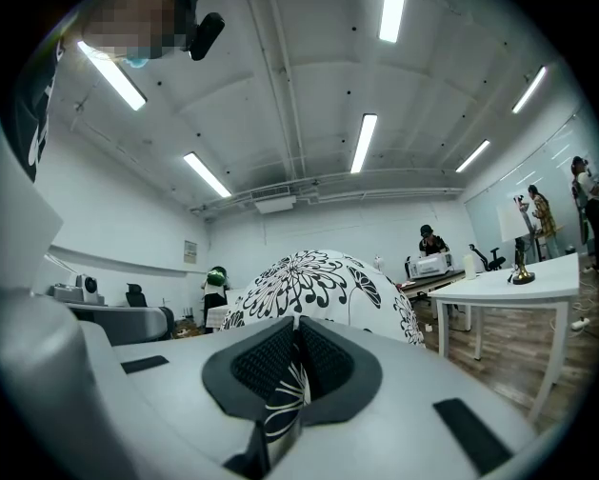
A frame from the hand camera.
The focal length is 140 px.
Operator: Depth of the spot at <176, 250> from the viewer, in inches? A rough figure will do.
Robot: Close to 103 inches.
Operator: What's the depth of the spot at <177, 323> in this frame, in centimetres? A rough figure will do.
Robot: 201 centimetres from the camera.
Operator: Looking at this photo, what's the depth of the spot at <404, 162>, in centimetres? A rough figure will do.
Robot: It's about 335 centimetres away.
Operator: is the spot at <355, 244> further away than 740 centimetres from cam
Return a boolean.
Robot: false
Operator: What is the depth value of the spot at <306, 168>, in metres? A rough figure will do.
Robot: The depth is 3.32 metres.
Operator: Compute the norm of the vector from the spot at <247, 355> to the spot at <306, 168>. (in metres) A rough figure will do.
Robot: About 3.74 metres apart.
